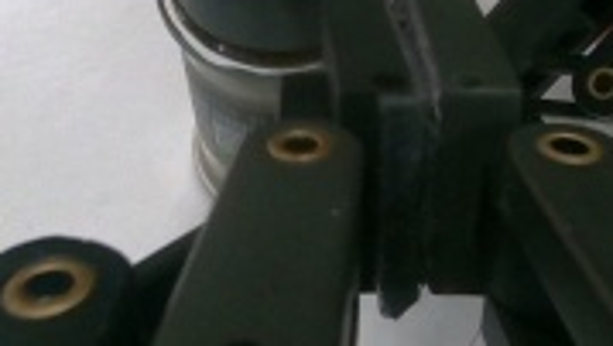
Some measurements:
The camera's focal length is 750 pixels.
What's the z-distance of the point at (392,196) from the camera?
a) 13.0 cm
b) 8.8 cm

b) 8.8 cm

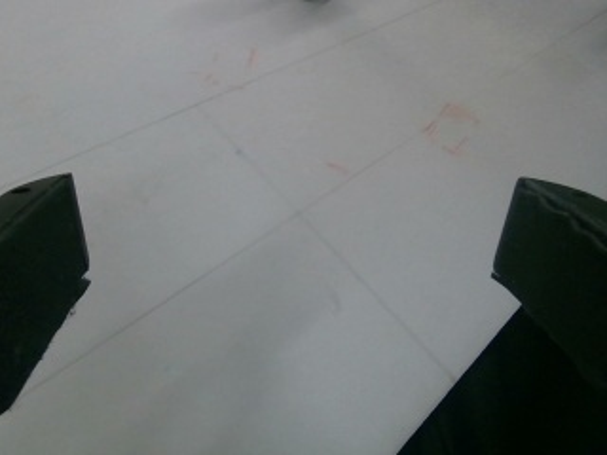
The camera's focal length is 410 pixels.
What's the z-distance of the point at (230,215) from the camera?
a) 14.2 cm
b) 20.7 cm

b) 20.7 cm

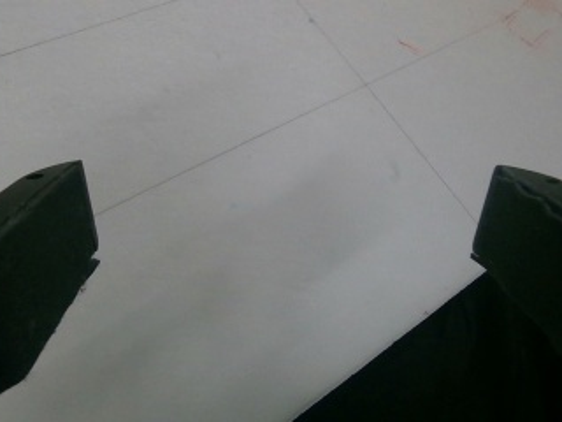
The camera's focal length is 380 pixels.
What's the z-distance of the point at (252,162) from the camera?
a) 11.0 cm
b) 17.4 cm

b) 17.4 cm

